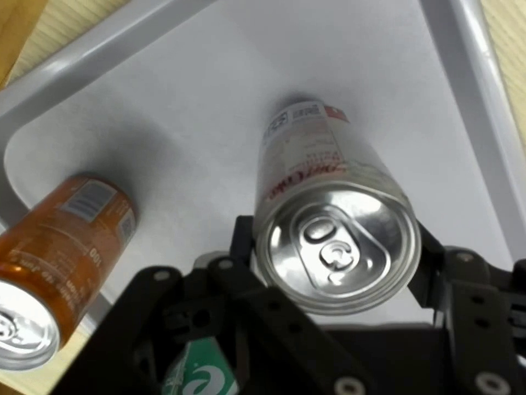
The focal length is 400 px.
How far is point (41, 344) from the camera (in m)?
0.179
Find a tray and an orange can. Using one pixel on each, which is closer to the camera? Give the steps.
Tray: at (203, 120), depth ≈ 23.5 cm
Orange can: at (55, 252), depth ≈ 18.5 cm
Compare the depths: 18.5 < 23.5
Answer: orange can
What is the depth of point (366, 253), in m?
0.138
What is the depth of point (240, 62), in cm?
22.0
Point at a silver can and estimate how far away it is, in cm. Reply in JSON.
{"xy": [333, 219], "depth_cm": 13.5}
